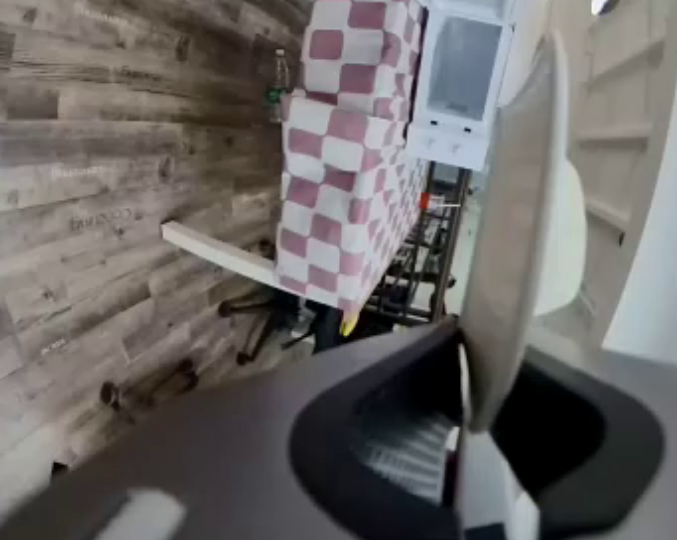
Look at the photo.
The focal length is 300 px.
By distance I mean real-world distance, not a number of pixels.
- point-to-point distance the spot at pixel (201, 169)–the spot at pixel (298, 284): 71.1 cm
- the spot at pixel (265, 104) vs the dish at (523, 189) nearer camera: The dish at (523, 189)
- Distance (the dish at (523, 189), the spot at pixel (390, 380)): 6.4 cm
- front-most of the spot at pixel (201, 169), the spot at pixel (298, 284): The spot at pixel (298, 284)
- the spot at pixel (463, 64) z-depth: 66.9 cm
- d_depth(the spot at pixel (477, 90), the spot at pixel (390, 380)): 60.5 cm
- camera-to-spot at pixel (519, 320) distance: 7.0 cm
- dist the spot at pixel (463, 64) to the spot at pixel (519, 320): 89.3 cm
